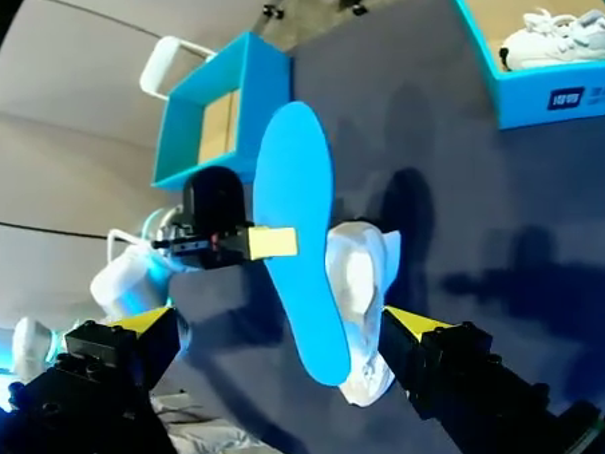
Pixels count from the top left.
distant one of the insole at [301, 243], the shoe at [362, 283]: shoe
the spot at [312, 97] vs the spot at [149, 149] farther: spot at [149, 149]
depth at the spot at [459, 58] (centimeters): 35.8
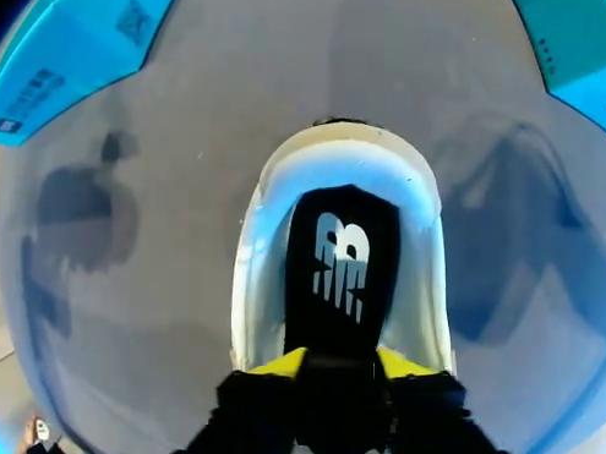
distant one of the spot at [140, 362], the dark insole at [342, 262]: spot at [140, 362]
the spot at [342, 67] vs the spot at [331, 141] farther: spot at [342, 67]
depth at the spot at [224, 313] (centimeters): 18.4
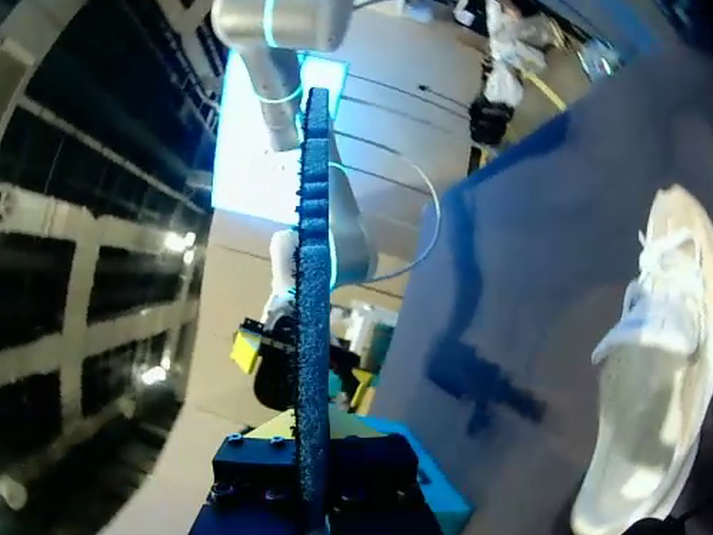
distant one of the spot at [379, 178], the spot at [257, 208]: spot at [379, 178]
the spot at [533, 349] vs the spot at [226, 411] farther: spot at [226, 411]
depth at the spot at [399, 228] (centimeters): 224.5
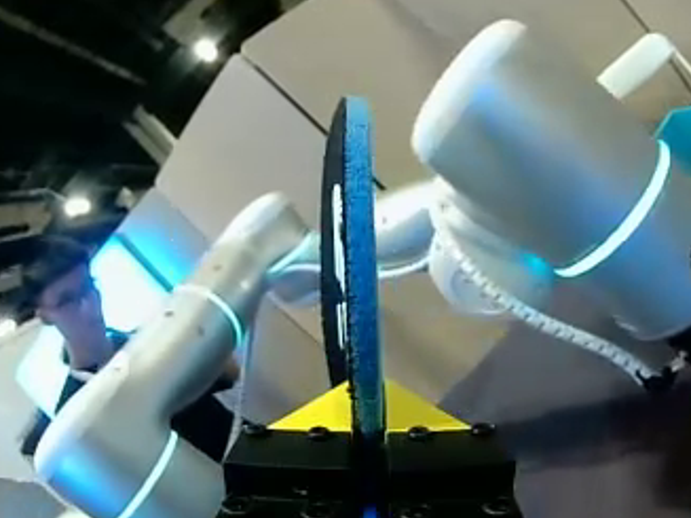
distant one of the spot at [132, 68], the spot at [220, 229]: spot at [132, 68]
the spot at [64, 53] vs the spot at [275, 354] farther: spot at [64, 53]
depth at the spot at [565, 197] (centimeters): 18.7
